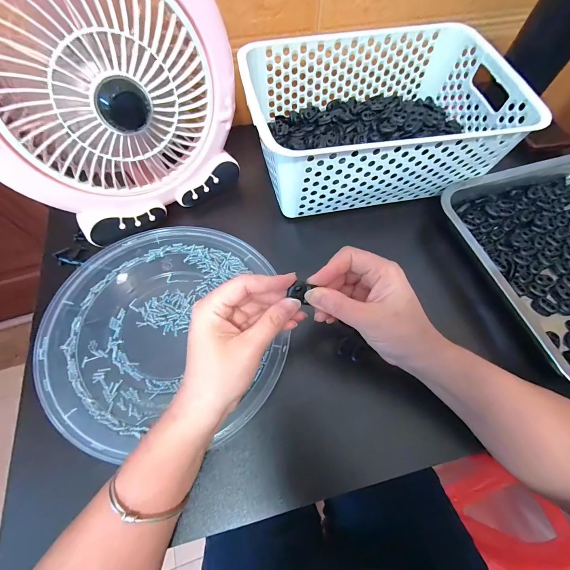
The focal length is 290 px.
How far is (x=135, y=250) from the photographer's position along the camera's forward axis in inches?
13.39

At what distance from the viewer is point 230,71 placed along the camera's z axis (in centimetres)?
31.6

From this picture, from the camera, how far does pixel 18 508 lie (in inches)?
9.45

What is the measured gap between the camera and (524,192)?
403mm

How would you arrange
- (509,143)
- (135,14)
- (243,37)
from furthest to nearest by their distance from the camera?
(243,37), (509,143), (135,14)

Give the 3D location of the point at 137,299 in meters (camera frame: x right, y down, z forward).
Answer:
(-0.161, 0.016, 0.312)

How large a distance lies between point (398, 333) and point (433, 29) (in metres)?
0.449

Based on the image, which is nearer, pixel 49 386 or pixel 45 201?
pixel 49 386

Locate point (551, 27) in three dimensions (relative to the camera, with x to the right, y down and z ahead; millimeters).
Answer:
(338, -326, 362)

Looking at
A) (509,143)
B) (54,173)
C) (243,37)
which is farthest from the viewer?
(243,37)

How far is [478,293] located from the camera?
34.1 cm

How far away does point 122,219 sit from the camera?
333mm

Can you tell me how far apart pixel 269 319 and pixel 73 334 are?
0.719 ft

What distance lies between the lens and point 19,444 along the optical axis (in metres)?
0.253

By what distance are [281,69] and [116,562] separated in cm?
53.4

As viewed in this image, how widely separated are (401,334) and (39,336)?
0.335 meters

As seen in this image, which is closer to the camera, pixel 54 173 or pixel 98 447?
pixel 98 447

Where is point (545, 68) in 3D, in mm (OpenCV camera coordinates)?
(353, -293, 386)

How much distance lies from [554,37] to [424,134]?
20.3 centimetres

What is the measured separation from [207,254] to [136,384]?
6.18 inches

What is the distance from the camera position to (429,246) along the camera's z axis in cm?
39.0

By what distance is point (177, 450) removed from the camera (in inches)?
7.69

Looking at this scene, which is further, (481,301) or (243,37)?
(243,37)
